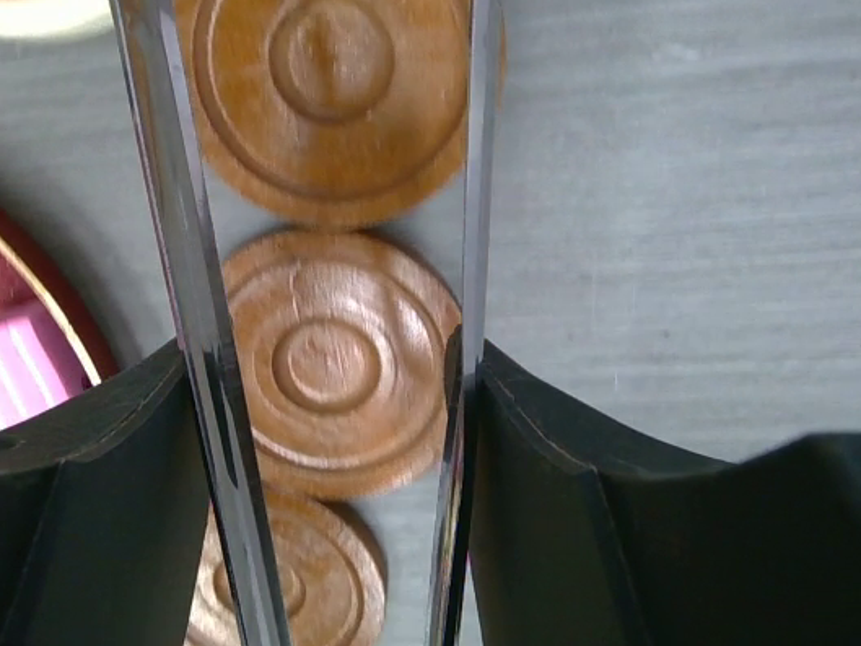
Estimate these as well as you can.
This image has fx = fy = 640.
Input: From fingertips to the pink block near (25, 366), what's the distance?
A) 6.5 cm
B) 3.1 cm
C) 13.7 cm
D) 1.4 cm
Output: C
